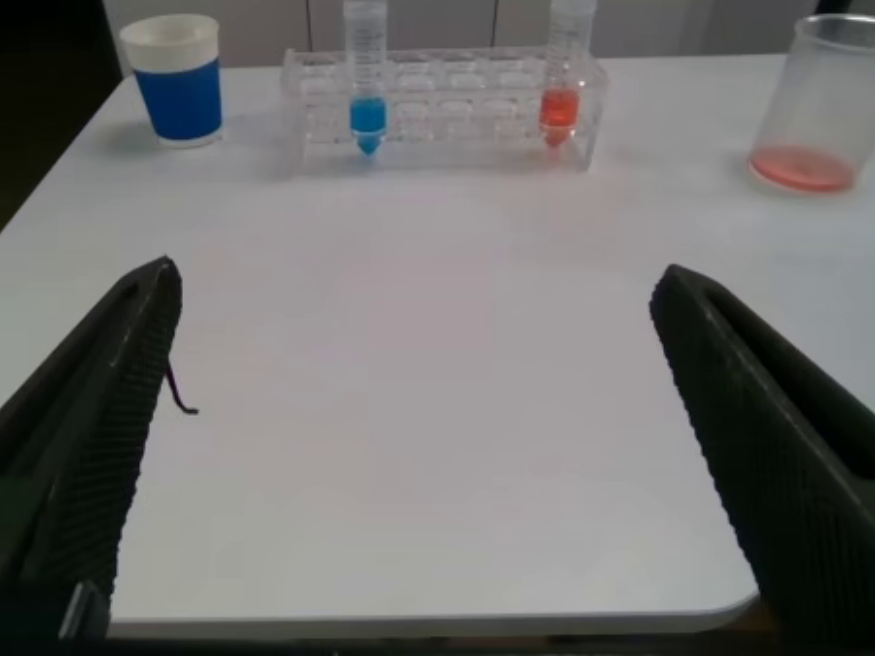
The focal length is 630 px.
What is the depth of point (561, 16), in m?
0.430
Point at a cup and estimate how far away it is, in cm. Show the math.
Position in the image: (167, 41)
Endpoints: (168, 16), (172, 146)
Size in pixels = sqrt((172 - 168)^2 + (146 - 16)^2) = 130 px
Physical size ≈ 10.7 cm
Depth = focal length * physical size / size in pixels = 630 * 10.7 / 130 = 51.9 cm
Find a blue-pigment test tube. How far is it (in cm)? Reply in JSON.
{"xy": [361, 8], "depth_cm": 44.0}
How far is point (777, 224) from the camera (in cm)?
42.9
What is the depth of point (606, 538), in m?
0.261
